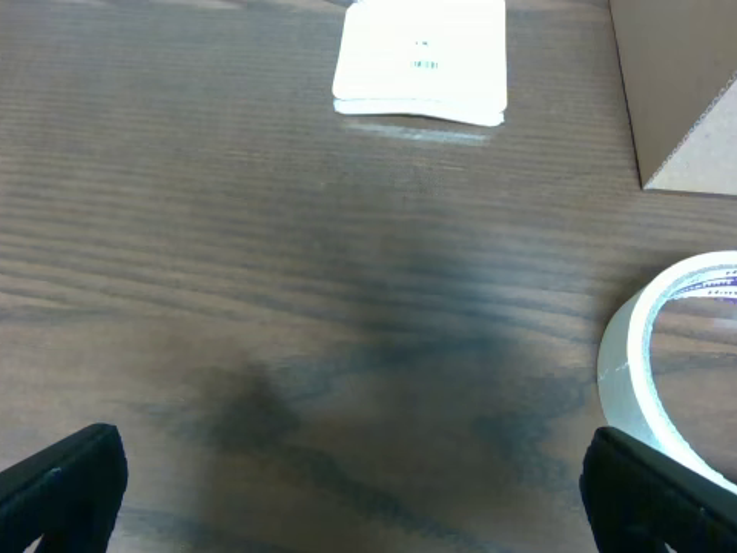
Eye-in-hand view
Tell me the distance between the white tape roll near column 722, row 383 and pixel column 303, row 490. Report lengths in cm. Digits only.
15.3
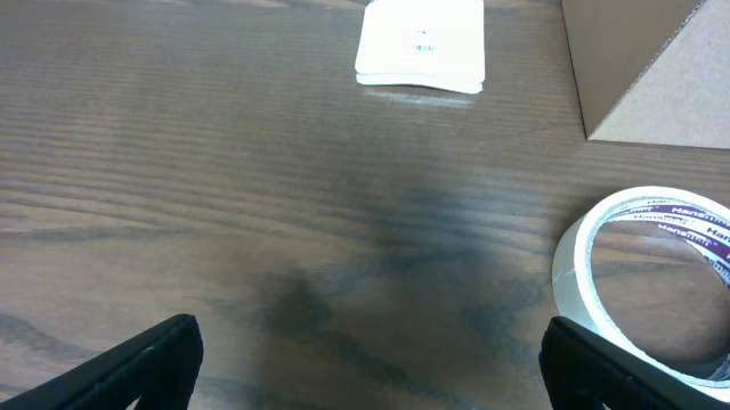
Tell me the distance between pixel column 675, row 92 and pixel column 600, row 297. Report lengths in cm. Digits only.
10.8
